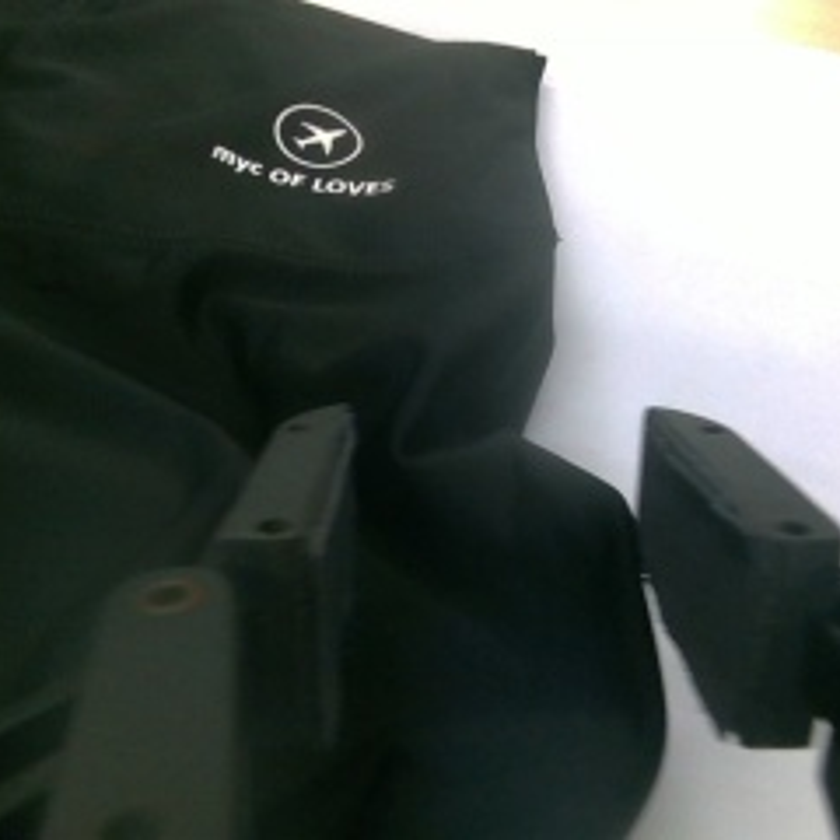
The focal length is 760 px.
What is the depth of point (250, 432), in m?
0.15
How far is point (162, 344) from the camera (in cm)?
15.7
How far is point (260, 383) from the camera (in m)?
0.15
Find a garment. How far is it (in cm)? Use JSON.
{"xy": [92, 232], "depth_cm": 17.1}
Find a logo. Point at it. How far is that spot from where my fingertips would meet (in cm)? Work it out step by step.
Where the fingertips would meet: pixel (489, 463), depth ≈ 11.2 cm
Logo: pixel (320, 138), depth ≈ 19.1 cm
Forward = object depth - fingertip depth = 19.1 - 11.2 = 7.9 cm
Right of the fingertips ≈ -3.6 cm
Down from the fingertips ≈ -7.7 cm
Total distance = √(forward² + right² + down²) = √(7.9² + (-3.6)² + (-7.7)²) = 11.6 cm
